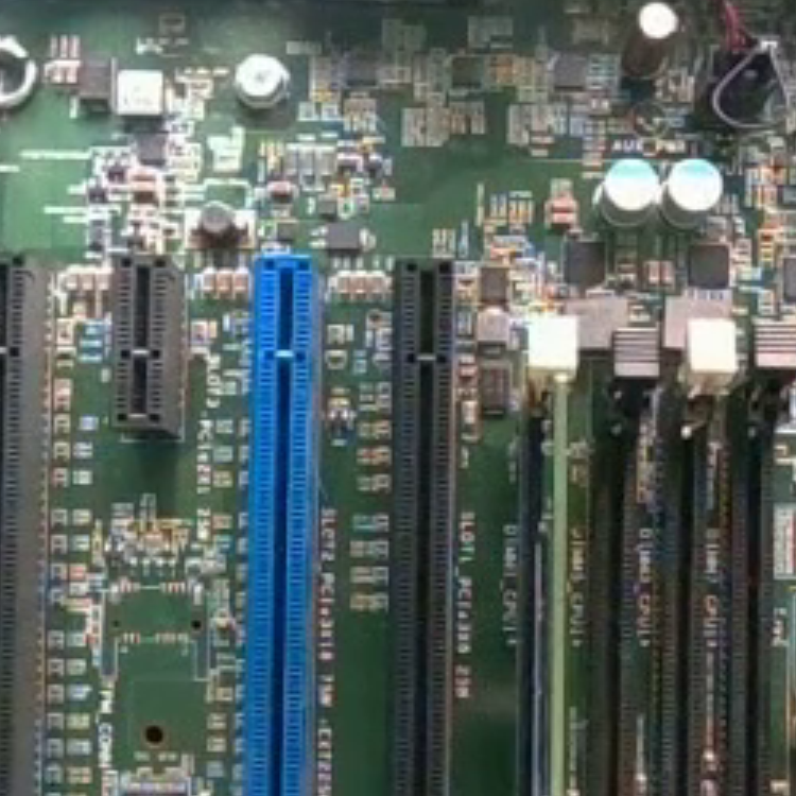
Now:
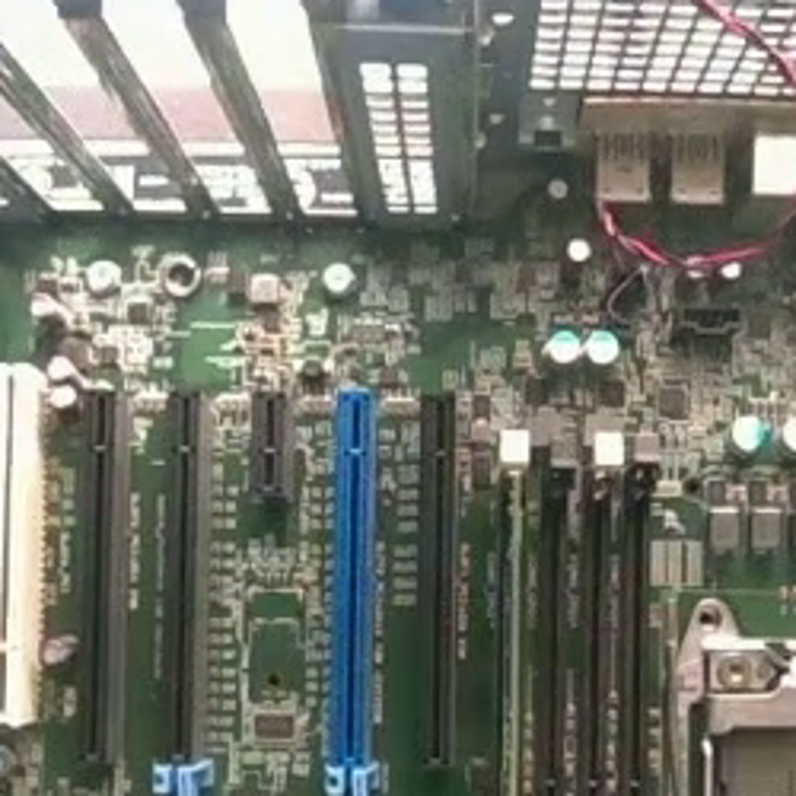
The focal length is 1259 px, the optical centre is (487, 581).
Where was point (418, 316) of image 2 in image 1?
[391, 140]
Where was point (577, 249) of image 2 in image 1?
[656, 19]
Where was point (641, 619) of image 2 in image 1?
[759, 632]
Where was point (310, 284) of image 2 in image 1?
[215, 89]
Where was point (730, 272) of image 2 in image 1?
out of view
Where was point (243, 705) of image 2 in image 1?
[103, 775]
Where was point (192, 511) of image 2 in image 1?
[12, 453]
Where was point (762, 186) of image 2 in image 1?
out of view
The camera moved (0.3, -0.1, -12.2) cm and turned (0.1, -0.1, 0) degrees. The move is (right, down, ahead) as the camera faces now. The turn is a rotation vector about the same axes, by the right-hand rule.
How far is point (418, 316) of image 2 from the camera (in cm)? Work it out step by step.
Same point in image 1: (391, 140)
Lens distortion: small
With the camera's turn undone = (391, 140) rotated by (-0.1, 0.1, 0) degrees = (393, 143)
Shift in y = 143 − 316 = -173 px
Pixels from centre = 143 − 581 = -438 px
Depth = (focal length × move down − pixels from centre × move ahead) ÷ shift = (1259 × (-0.1) − (-438) × (-12.2)) ÷ (-173) = (-125.9 − 5343.6) ÷ (-173) = -5469.5 ÷ (-173) = 31.6 cm
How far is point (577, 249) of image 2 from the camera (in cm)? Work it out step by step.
Same point in image 1: (656, 19)
Lens distortion: small
With the camera's turn undone = (656, 19) rotated by (-0.1, 0.1, 0) degrees = (658, 22)
Shift in y = 22 − 249 = -227 px
Pixels from centre = 22 − 581 = -559 px
Depth = (focal length × move down − pixels from centre × move ahead) ÷ shift = (1259 × (-0.1) − (-559) × (-12.2)) ÷ (-227) = (-125.9 − 6819.8) ÷ (-227) = -6945.7 ÷ (-227) = 30.6 cm
